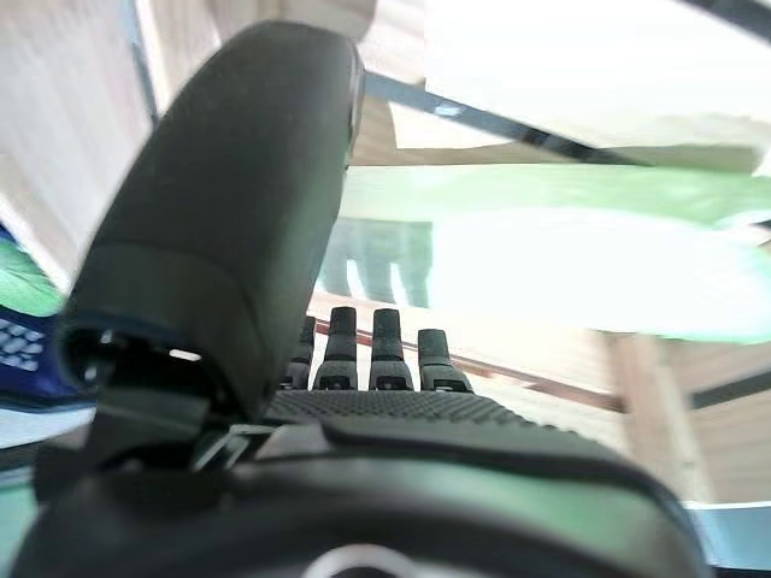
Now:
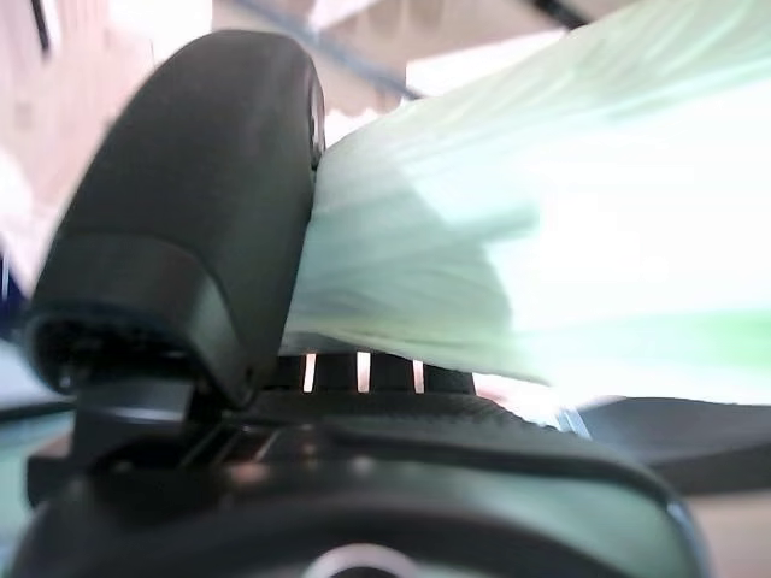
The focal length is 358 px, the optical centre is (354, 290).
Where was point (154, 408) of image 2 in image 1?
moved
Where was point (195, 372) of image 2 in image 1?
on the gripper
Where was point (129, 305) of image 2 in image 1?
on the gripper
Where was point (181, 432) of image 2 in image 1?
on the gripper
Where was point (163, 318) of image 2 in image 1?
on the gripper
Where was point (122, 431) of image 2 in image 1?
on the gripper
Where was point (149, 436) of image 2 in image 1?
on the gripper
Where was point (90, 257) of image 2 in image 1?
on the gripper
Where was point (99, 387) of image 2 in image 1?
on the gripper
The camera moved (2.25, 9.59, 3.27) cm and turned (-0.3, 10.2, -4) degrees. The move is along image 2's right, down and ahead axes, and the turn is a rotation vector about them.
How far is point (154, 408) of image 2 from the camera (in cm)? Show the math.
Same point in image 1: it moved, so can't triangulate
Depth ≈ 5.4 cm
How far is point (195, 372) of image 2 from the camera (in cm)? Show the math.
Same point in image 1: it moves with the camera, so can't triangulate
Depth ≈ 5.4 cm
